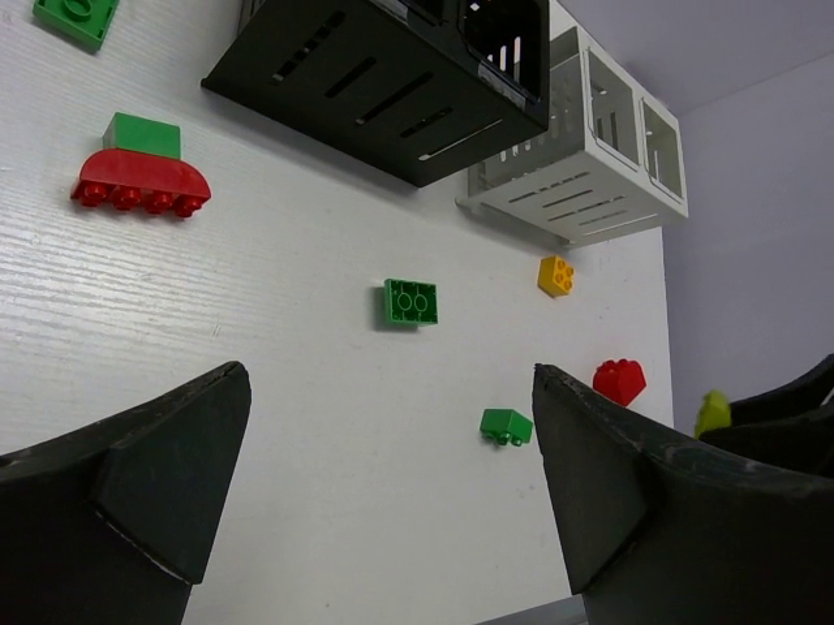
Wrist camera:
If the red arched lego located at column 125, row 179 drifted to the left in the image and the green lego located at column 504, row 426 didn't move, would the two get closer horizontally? no
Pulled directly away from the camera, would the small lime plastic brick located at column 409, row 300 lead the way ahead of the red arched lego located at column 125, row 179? yes
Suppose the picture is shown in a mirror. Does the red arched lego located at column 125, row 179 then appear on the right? yes
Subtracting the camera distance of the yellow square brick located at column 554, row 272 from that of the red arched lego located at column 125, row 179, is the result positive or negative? negative
